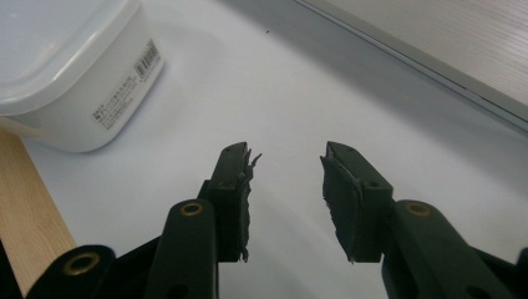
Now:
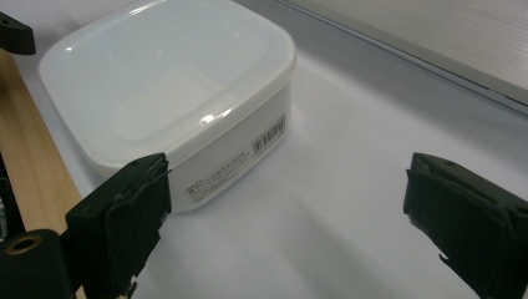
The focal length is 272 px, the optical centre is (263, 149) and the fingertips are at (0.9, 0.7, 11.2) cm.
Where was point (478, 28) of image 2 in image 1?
[462, 21]
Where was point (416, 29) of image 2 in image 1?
[400, 21]
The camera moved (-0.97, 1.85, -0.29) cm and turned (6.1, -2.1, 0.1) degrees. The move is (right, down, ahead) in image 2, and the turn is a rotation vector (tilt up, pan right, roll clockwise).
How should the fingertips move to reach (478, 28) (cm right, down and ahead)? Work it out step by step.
In image 1: (462, 21)
Lens distortion: small
Without the rotation = (462, 21) rotated by (-6.1, 2.1, -0.1) degrees = (468, 52)
Shift in y = 52 - 28 = 24 px
Pixels from centre = 52 - 149 = -97 px
Depth = (focal length * move down - pixels from centre * move ahead) / shift = (272 * 1.85 - (-97) * (-0.29)) / 24 = (503.2 - 28.13) / 24 = 475.07 / 24 = 19.8 cm
Right of the camera ~ 15.9 cm
Down from the camera ~ -8.9 cm
From the fingertips = (right, down, depth) - fingertips = (15.9, -8.9, 19.8) - (0.9, 0.7, 11.2) = (15.0, -9.6, 8.6) cm
If I closed now, would that point be between the fingertips? no
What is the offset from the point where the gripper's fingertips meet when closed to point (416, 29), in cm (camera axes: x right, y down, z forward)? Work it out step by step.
In image 1: (400, 21)
Lens distortion: small
Without the rotation = (400, 21) rotated by (-6.1, 2.1, -0.1) degrees = (406, 53)
Shift in y = 53 - 29 = 24 px
Pixels from centre = 53 - 149 = -96 px
Depth = (focal length * move down - pixels from centre * move ahead) / shift = (272 * 1.85 - (-96) * (-0.29)) / 24 = (503.2 - 27.84) / 24 = 475.36 / 24 = 19.8 cm
Right of the camera ~ 11.3 cm
Down from the camera ~ -8.8 cm
From the fingertips = (right, down, depth) - fingertips = (11.3, -8.8, 19.8) - (0.9, 0.7, 11.2) = (10.4, -9.5, 8.6) cm
If I closed now, would that point be between the fingertips? no
